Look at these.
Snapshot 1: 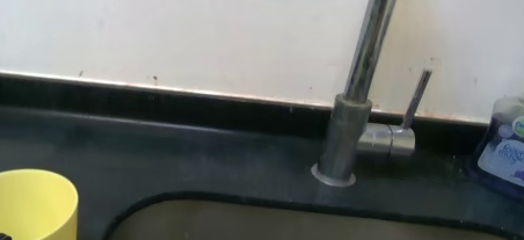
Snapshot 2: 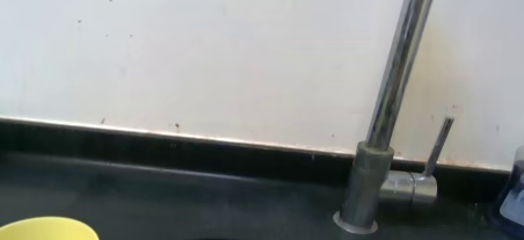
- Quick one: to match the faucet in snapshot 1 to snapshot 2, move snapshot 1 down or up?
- down
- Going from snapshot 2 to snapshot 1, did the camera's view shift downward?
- yes
